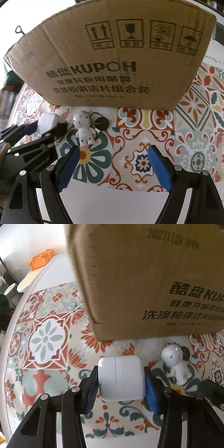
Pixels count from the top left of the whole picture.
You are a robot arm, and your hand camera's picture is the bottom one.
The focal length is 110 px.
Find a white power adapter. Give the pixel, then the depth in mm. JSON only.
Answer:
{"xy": [121, 376], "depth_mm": 93}

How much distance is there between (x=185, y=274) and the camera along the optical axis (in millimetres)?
55

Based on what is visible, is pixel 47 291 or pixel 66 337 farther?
pixel 47 291

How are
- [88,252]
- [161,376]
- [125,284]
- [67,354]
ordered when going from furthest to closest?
[67,354], [161,376], [125,284], [88,252]

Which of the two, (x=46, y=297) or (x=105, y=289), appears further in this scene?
(x=46, y=297)

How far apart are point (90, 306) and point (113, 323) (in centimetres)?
3.1

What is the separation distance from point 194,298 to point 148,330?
0.065m

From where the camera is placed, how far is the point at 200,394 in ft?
0.182

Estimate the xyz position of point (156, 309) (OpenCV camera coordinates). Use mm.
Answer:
(39, -24, 90)

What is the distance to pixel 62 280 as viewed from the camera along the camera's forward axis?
9.31 inches

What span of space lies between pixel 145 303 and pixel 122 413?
119 mm

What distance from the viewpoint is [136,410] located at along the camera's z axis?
4.17 inches

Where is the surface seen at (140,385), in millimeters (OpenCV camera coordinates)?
(24, 44, 89)

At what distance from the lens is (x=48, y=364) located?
0.138 meters

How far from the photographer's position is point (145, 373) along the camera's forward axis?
0.318ft

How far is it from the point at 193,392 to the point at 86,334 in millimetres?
173

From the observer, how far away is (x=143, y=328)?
0.120m

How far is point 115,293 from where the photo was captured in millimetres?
74
